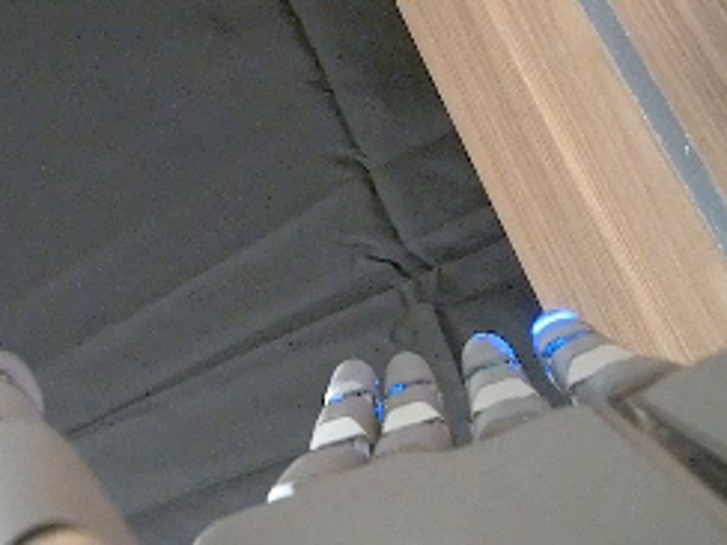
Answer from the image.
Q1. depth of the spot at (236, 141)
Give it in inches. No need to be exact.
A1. 27 in

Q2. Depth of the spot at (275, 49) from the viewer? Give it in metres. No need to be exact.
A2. 0.70 m

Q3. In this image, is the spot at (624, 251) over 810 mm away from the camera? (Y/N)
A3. N

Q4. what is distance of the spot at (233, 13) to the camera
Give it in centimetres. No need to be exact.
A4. 72 cm

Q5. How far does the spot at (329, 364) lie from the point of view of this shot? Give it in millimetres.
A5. 636 mm

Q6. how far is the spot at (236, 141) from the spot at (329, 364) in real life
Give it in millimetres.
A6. 240 mm

